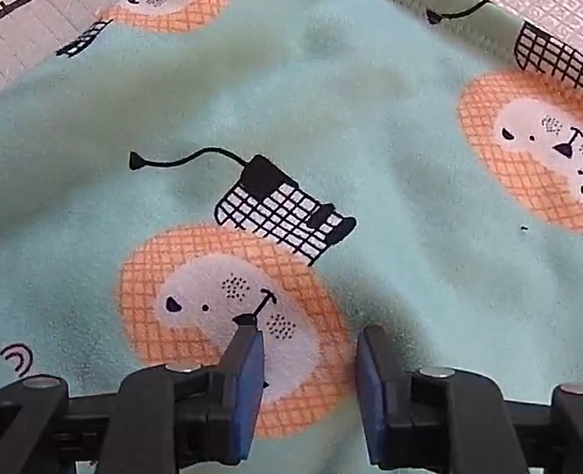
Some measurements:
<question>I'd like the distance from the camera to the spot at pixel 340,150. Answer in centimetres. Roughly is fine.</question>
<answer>20</answer>
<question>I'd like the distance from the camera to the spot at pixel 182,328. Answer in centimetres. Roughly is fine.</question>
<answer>16</answer>
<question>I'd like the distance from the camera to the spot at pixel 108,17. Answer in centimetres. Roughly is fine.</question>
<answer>21</answer>
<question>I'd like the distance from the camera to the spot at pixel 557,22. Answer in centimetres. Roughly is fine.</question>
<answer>24</answer>
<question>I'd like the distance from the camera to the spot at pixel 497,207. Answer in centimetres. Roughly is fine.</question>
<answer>19</answer>
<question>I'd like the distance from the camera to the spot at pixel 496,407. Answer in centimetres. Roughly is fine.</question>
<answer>9</answer>
